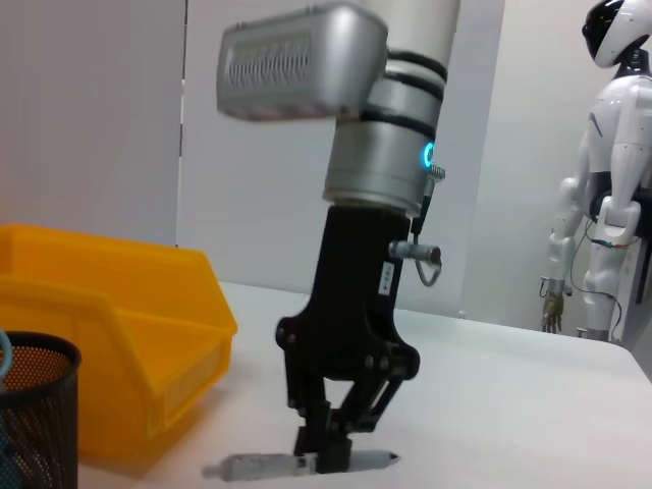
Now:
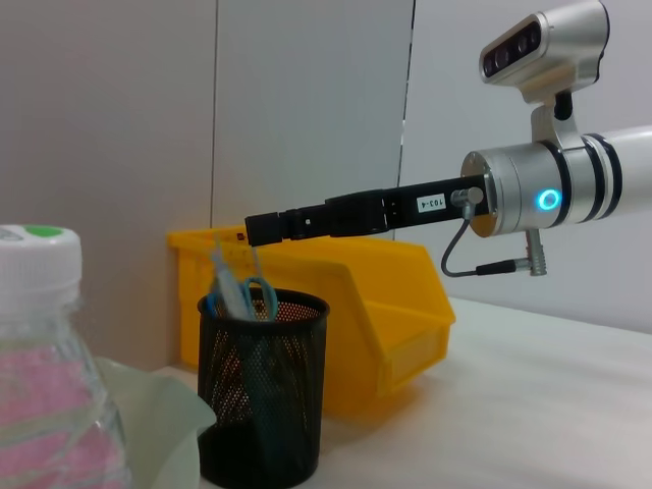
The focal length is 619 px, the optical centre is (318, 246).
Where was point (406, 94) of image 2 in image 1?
[184, 68]
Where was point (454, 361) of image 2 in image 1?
[240, 362]
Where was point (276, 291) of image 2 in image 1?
[11, 337]
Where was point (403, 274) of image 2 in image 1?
[181, 283]
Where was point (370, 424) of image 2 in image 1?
[143, 463]
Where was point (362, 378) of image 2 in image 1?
[130, 419]
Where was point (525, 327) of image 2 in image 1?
hidden
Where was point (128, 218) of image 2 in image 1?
out of view
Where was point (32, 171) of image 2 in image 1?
out of view
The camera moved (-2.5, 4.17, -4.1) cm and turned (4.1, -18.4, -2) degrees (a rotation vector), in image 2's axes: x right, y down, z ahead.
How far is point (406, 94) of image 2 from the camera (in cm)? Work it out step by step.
In image 1: (184, 68)
Lens distortion: small
With the camera's turn undone = (184, 68) rotated by (-4.1, 18.4, 2) degrees = (391, 117)
Disparity in y = 117 - 94 = 23 px
Pixels from centre = 117 - 246 = -129 px
Depth = (focal length * move down - pixels from centre * move ahead) / disparity = (619 * 4.17 - (-129) * (-4.1)) / 23 = (2581.23 - 528.9) / 23 = 2052.33 / 23 = 89.2 cm
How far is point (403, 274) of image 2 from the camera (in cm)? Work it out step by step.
In image 1: (181, 283)
Lens distortion: small
With the camera's turn undone = (181, 283) rotated by (-4.1, 18.4, 2) degrees = (380, 326)
Disparity in y = 326 - 274 = 52 px
Pixels from centre = 326 - 246 = 80 px
Depth = (focal length * move down - pixels from centre * move ahead) / disparity = (619 * 4.17 - 80 * (-4.1)) / 52 = (2581.23 - (-328)) / 52 = 2909.23 / 52 = 55.9 cm
